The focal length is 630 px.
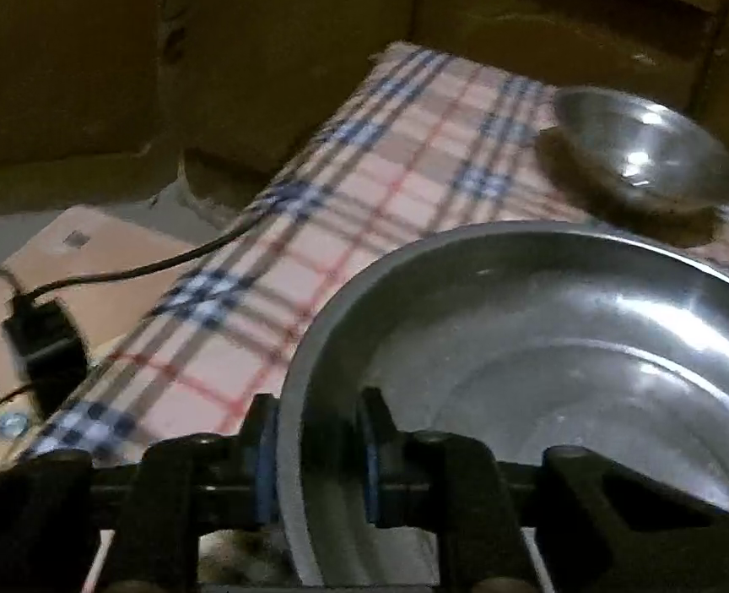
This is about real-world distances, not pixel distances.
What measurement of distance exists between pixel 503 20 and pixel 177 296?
23.71 inches

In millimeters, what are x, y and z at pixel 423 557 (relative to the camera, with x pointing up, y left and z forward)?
(-69, -16, 157)

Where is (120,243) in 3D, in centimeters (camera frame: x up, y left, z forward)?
(4.5, 21.0, 51.4)

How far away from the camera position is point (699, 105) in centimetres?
67.3

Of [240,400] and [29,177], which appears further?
[29,177]

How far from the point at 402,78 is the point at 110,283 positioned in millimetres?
304

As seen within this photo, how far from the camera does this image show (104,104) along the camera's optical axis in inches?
36.48

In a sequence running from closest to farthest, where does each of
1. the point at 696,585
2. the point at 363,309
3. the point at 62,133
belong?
the point at 696,585, the point at 363,309, the point at 62,133

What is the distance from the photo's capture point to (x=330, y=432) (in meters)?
0.162

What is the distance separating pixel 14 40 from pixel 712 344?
96.1cm

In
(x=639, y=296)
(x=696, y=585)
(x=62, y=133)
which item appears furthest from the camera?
(x=62, y=133)

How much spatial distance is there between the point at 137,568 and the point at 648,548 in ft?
0.201

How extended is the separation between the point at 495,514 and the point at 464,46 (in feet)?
2.514

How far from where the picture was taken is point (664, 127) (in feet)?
1.536

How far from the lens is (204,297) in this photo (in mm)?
296

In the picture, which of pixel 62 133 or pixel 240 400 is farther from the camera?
pixel 62 133

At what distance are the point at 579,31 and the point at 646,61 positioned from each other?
3.58 inches

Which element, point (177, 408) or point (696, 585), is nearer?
point (696, 585)

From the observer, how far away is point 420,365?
0.203 m

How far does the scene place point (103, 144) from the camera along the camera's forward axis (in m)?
0.974

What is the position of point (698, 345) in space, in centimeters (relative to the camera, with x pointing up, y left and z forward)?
(-2.0, -12.9, 21.8)

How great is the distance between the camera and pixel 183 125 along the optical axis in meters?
1.008

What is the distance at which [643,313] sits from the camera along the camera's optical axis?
22.7 cm
